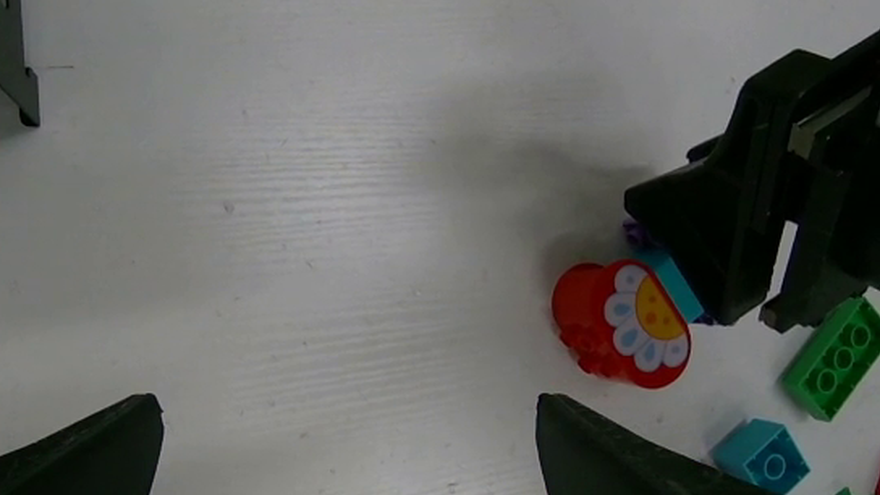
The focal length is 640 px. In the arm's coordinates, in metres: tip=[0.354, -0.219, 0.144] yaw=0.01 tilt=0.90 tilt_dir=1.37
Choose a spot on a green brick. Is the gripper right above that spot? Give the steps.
Green brick: at (840, 353)
Spot straight below the gripper: (281, 373)
Gap right in the image ≈ 0.302 m
Gap up in the image ≈ 0.003 m
Image right, in the arm's axes = (cos(yaw), sin(yaw)) = (cos(0.01), sin(0.01)) = (1.000, 0.010)
Image up, in the arm's axes = (-sin(yaw), cos(yaw)) = (-0.010, 1.000)
Move = gap right * image right + gap up * image up = 0.302 * (1.000, 0.010) + 0.003 * (-0.010, 1.000) = (0.302, 0.006) m
Target = tip + move = (0.354, -0.219) + (0.302, 0.006) = (0.656, -0.213) m
Length of the move = sqrt(0.302^2 + 0.006^2) = 0.302 m
Lined up (within 0.02 m)? 0.302 >= 0.02, so no
